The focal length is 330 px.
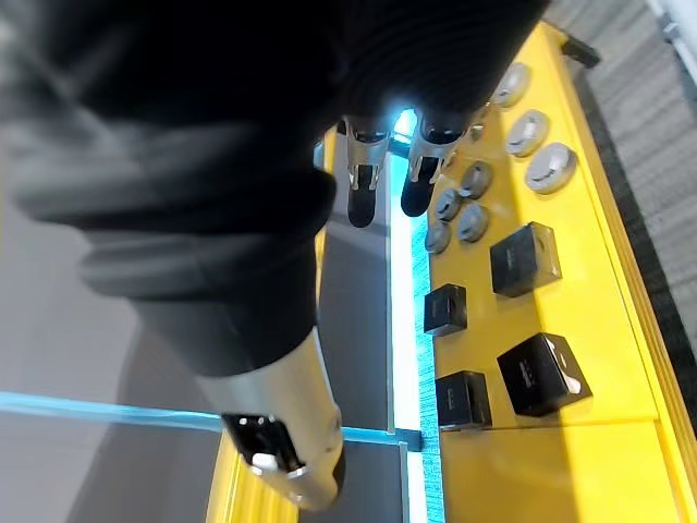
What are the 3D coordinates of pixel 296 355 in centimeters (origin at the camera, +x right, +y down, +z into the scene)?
(-0.9, 1.8, 7.2)

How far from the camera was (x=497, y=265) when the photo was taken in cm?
61.2

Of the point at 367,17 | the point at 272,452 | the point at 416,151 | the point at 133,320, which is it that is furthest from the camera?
the point at 133,320

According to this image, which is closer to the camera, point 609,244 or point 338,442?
point 338,442

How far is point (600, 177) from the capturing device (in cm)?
53.4

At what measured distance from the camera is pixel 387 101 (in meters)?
0.061

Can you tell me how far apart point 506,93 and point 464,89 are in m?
0.842

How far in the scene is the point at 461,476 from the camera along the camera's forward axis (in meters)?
0.670

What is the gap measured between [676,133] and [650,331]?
16.27 inches

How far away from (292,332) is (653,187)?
81.0 centimetres

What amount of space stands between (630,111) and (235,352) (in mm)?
925

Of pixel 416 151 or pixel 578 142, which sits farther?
pixel 578 142

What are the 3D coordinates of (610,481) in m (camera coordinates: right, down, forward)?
(0.351, 0.265, 0.413)

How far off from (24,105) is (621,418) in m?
0.588

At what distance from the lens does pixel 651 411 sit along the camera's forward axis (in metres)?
0.386

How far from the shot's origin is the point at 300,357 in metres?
0.073

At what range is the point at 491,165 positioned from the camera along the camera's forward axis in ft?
2.427

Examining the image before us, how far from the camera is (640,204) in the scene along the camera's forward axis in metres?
0.612

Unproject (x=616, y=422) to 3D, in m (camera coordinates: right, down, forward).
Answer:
(0.362, 0.191, 0.418)

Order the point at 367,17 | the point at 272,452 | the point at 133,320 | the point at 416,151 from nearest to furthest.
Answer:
the point at 367,17 → the point at 272,452 → the point at 416,151 → the point at 133,320

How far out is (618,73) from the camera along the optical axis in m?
0.693

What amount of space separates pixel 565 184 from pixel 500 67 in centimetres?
61.3

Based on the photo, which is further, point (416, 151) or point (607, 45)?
point (607, 45)
